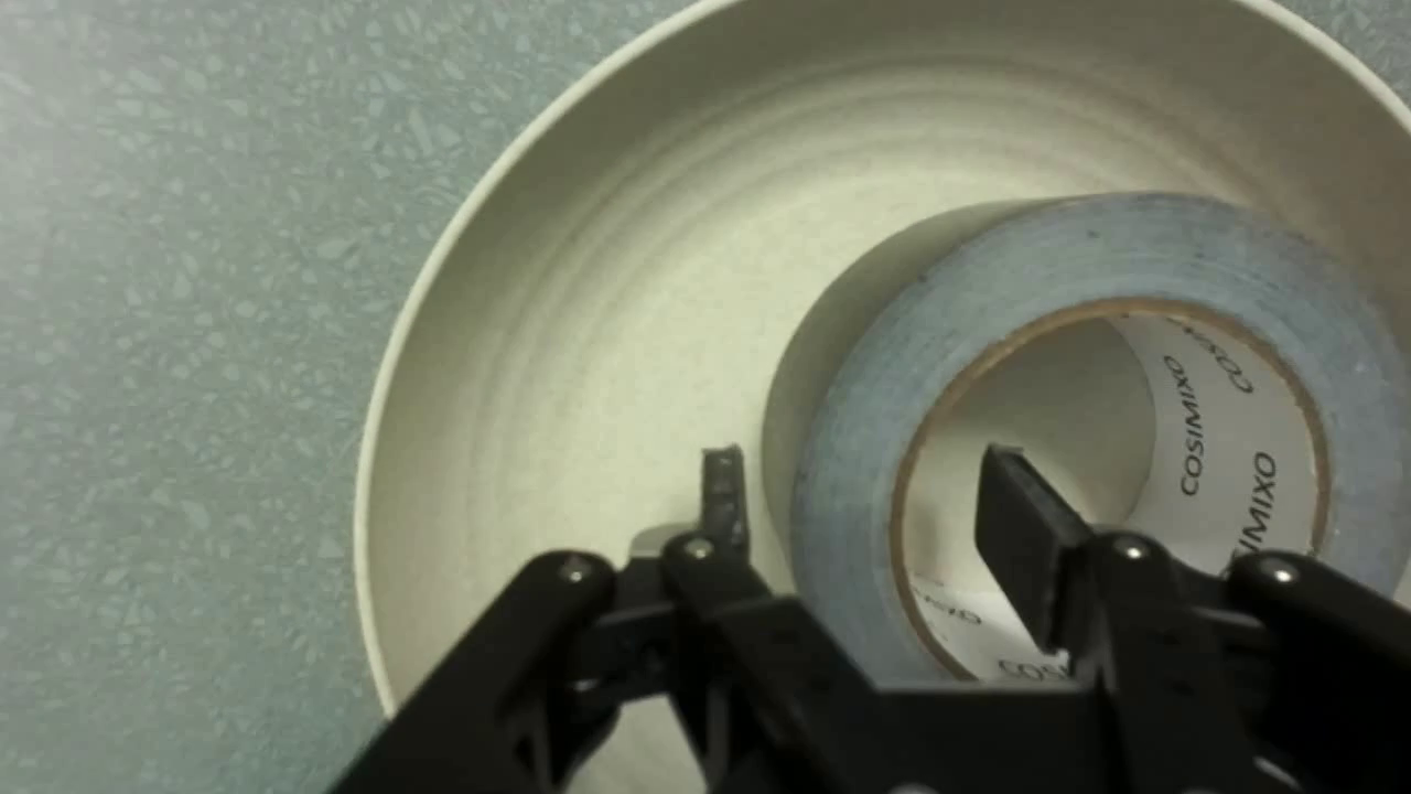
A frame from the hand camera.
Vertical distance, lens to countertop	194 mm.
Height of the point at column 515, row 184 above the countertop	33 mm.
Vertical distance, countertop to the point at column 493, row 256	26 mm.
